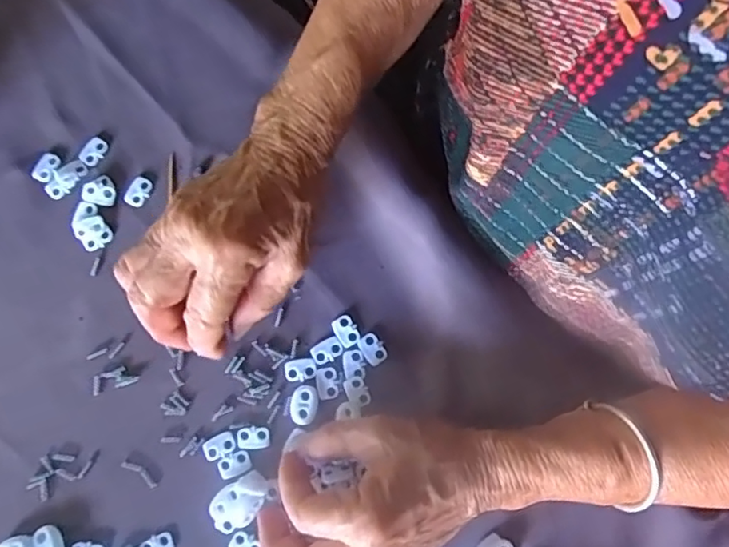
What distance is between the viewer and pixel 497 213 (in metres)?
0.302

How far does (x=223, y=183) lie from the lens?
11.66 inches

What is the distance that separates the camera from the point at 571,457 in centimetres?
29.0

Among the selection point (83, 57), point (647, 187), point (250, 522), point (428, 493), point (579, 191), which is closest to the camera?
point (647, 187)

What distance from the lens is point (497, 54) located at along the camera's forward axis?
233 millimetres

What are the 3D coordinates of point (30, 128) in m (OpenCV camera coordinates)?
(-0.214, -0.093, 0.391)

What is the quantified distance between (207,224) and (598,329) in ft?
0.692

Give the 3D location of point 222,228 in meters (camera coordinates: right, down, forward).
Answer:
(-0.066, -0.021, 0.278)

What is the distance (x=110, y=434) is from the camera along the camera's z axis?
35.5 cm

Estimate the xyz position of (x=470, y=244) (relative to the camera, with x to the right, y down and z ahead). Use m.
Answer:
(0.067, -0.018, 0.360)

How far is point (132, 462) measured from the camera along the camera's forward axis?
351mm

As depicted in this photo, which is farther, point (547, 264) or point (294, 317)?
point (294, 317)

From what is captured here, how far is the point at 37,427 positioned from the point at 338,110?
0.257 m

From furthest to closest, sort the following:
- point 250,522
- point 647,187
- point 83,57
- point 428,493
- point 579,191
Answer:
point 83,57, point 250,522, point 428,493, point 579,191, point 647,187

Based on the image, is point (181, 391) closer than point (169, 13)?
Yes

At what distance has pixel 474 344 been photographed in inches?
13.48

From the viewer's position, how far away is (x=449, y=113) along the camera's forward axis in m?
0.358

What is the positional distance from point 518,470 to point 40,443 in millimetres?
276

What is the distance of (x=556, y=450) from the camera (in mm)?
293

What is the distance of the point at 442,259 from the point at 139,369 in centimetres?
19.4

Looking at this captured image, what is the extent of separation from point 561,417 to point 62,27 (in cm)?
39.7

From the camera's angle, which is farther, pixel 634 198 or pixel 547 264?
pixel 547 264

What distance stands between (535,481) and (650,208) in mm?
152
